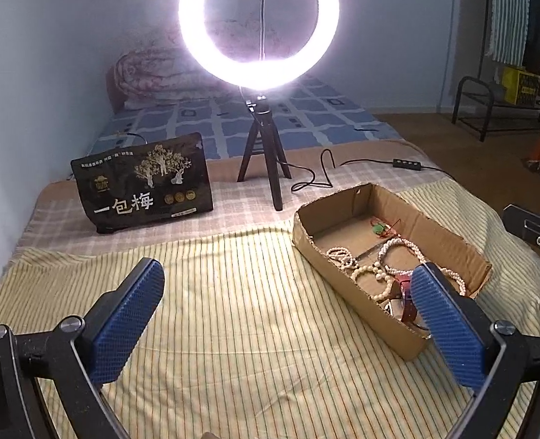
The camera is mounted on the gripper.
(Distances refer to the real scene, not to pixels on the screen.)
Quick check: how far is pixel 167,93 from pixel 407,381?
1.229 m
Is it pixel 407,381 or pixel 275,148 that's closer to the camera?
pixel 407,381
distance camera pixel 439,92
1.913 m
